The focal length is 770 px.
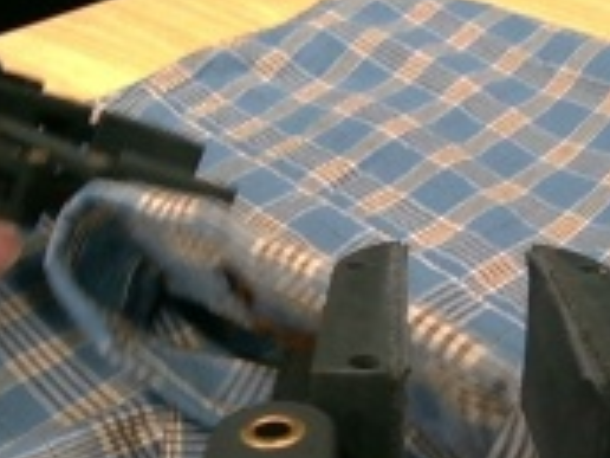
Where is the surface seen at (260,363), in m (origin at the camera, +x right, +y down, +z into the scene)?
(-0.013, 0.043, 0.249)

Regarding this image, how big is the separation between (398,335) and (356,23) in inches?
14.76

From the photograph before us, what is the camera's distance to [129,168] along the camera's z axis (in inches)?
9.51

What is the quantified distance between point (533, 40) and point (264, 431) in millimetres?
376

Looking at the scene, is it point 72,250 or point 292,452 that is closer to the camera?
point 292,452

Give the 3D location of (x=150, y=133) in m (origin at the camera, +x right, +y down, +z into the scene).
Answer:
(-0.056, -0.035, 0.296)

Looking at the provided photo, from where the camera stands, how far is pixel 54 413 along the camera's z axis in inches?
9.90

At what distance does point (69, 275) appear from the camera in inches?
9.99

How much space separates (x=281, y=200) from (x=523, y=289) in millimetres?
111

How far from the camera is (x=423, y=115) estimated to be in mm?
372

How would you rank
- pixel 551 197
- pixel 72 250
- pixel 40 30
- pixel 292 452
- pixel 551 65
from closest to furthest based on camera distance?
1. pixel 292 452
2. pixel 72 250
3. pixel 551 197
4. pixel 551 65
5. pixel 40 30

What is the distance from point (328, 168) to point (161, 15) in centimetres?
24.3

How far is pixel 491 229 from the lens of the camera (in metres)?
0.303

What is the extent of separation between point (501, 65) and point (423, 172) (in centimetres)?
9.9

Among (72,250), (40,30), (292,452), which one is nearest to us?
(292,452)

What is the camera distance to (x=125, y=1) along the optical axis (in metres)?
0.563

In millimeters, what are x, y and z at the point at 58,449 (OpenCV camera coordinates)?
(-71, 65, 233)

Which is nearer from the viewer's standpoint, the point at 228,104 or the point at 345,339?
the point at 345,339

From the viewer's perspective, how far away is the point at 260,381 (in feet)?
0.786

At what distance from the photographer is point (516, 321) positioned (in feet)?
0.845

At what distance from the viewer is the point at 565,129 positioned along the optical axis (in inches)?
13.98

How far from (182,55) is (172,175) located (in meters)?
0.251

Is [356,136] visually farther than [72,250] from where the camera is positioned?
Yes
